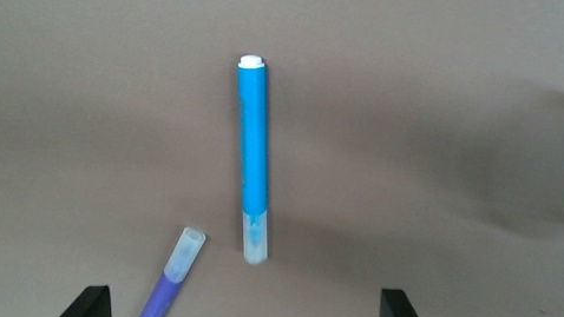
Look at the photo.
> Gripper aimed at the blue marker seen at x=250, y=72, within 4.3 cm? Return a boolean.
false
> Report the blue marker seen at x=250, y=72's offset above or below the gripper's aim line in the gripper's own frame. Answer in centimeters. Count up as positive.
8.3
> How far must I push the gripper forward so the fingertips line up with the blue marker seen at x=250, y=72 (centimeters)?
10.4
